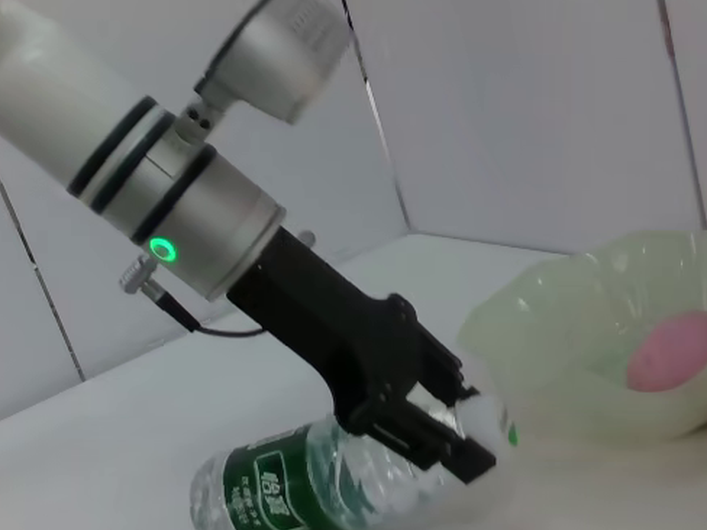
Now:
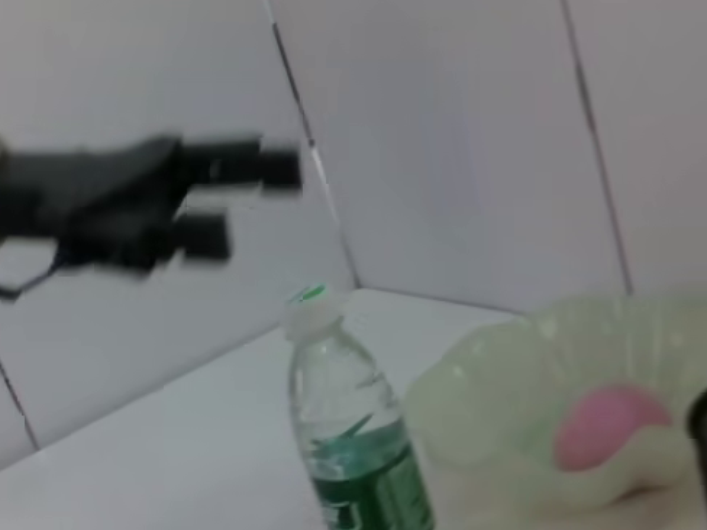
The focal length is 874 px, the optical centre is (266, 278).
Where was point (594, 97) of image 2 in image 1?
[678, 17]
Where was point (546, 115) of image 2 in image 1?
[624, 38]
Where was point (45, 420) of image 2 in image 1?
[91, 354]
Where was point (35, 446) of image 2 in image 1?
[81, 377]
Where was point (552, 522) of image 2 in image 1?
[621, 449]
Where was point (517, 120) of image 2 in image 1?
[592, 46]
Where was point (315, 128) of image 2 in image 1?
[368, 62]
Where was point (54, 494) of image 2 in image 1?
[100, 421]
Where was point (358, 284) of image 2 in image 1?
[410, 230]
